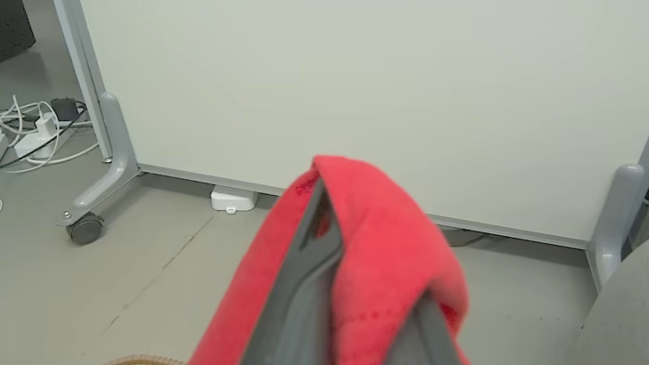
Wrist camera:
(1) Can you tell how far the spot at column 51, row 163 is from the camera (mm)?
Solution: 1136 millimeters.
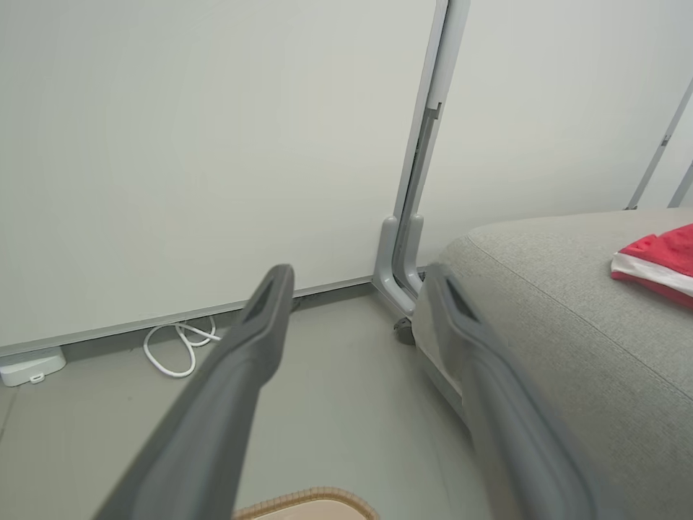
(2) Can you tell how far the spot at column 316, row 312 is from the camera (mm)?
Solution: 862 millimeters.
